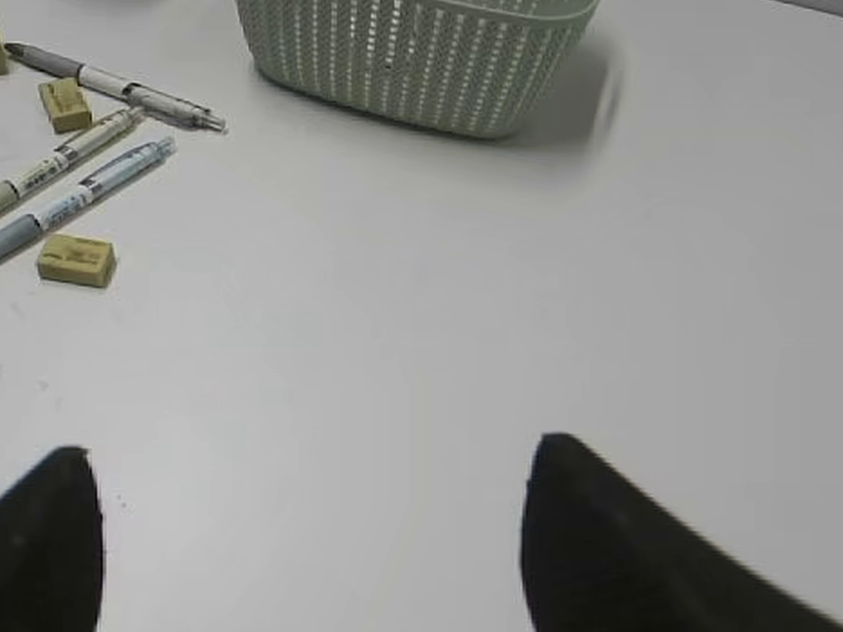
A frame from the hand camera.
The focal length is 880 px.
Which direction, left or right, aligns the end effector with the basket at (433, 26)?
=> Right
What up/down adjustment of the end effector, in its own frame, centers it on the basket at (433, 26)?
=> Up by 0.9 in
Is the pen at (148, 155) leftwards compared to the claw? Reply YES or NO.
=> YES
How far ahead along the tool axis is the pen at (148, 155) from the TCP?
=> 14.9 in
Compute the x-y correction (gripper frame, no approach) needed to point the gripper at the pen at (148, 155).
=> Left by 3.3 in; down by 1.7 in
